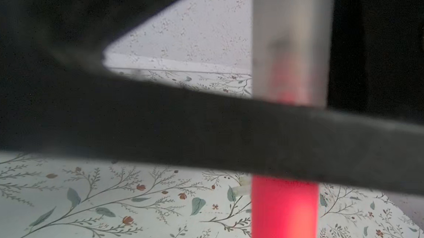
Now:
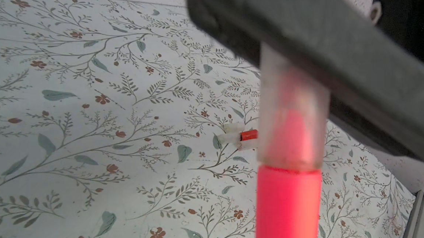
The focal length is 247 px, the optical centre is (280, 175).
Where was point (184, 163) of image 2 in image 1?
[196, 215]
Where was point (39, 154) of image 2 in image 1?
[65, 206]
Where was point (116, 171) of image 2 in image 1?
[130, 223]
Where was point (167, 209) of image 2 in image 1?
out of view
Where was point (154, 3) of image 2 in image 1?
[188, 71]
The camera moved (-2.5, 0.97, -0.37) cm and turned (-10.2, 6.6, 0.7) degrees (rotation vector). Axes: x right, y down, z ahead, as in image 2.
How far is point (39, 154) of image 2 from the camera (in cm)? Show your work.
Match in image 1: (65, 206)
Lens distortion: small
With the camera's turn undone = (65, 206) rotated by (10.2, -6.6, -0.7) degrees = (11, 166)
Parallax in x = 11 - 39 = -28 px
Pixels from centre = 11 - 280 = -269 px
Depth = (focal length * move right - pixels from centre * move ahead) / parallax = (247 * (-2.5) - (-269) * (-0.37)) / (-28) = (-617.5 - 99.53) / (-28) = -717.03 / (-28) = 25.6 cm
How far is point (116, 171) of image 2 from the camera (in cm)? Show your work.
Match in image 1: (130, 223)
Lens distortion: small
With the camera's turn undone = (130, 223) rotated by (10.2, -6.6, -0.7) degrees = (92, 183)
Parallax in x = 92 - 116 = -24 px
Pixels from centre = 92 - 280 = -188 px
Depth = (focal length * move right - pixels from centre * move ahead) / parallax = (247 * (-2.5) - (-188) * (-0.37)) / (-24) = (-617.5 - 69.56) / (-24) = -687.06 / (-24) = 28.6 cm
